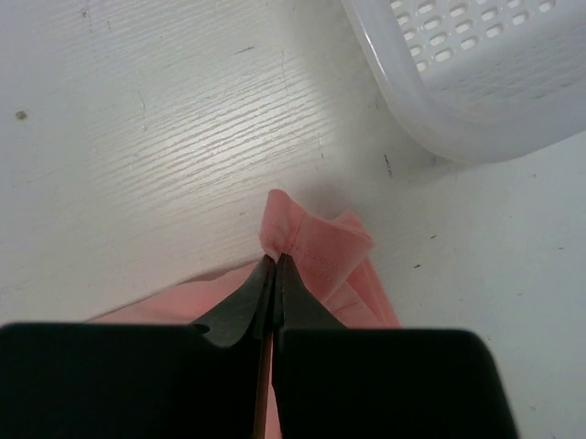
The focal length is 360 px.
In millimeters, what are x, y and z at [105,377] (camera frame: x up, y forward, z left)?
(-13, 31, 16)

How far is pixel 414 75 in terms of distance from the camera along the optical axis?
0.12 meters

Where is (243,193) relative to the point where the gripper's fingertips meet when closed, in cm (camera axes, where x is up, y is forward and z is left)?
(3.7, 7.7, 2.5)

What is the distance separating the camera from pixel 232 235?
23.1cm

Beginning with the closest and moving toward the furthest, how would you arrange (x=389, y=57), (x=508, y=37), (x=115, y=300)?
(x=389, y=57)
(x=508, y=37)
(x=115, y=300)

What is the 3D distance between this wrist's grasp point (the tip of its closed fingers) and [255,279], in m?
0.04

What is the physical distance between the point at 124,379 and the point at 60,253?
0.801 ft

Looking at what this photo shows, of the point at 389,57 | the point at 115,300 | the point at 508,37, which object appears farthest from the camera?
the point at 115,300

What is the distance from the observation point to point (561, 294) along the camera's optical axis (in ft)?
0.79

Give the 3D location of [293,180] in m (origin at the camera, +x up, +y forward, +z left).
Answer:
(0.028, 0.225, 0.000)

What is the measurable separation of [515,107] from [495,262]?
13.8 centimetres

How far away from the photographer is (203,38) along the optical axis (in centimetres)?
21.1

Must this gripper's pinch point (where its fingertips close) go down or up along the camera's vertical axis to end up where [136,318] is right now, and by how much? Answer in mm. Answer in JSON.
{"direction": "down", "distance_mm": 46}

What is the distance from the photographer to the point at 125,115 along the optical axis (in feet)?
0.71

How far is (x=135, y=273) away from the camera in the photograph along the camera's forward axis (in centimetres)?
23.5

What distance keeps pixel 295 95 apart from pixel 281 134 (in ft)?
0.08

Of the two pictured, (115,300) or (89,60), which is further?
(115,300)

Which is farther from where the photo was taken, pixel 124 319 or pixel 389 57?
pixel 124 319

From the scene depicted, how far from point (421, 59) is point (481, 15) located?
0.136 ft

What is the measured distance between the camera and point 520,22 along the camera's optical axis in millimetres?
207

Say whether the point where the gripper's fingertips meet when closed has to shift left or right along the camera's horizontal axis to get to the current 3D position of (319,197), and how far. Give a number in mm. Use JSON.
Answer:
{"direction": "right", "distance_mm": 23}

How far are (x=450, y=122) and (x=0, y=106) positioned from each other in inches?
9.99

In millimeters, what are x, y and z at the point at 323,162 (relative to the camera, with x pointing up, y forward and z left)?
(39, 223, -19)

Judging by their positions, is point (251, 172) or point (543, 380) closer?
point (251, 172)

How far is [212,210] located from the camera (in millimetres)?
228

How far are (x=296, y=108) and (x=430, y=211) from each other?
0.11 meters

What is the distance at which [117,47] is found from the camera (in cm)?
21.1
